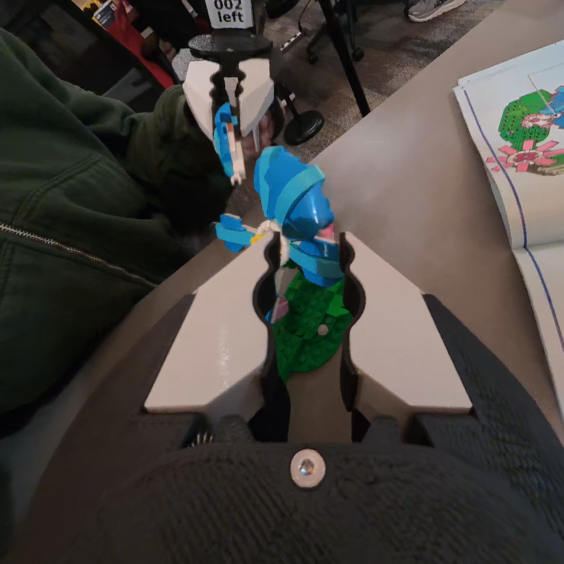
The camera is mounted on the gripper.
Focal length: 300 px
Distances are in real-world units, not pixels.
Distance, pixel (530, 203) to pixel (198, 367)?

Roughly 199mm in a straight line.

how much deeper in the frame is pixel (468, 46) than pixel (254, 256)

Approximately 157mm.

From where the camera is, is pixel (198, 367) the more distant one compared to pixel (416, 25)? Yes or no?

No

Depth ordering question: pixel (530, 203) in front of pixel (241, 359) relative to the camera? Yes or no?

No

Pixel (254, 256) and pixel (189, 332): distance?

Just about 41mm.

